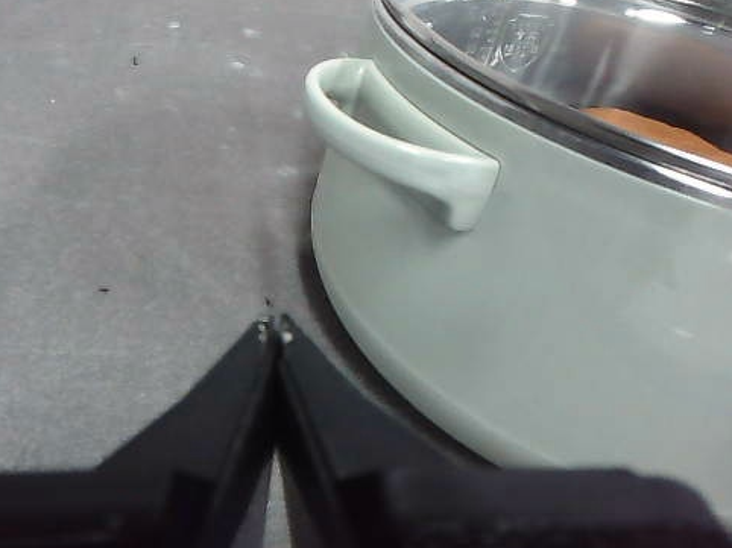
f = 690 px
Should the end effector go left or right so it's aligned with the lid @ 552,46? Format: JSON
Answer: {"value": "right"}
How much up or down, in tool terms, separates the jaws' aim from the lid @ 552,46, in inches? Format: JSON Use signs: + is up.
Answer: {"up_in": 1}
How far does the hand need to go straight ahead to be even with the lid @ 552,46, in inches? Format: JSON
Answer: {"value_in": 9}
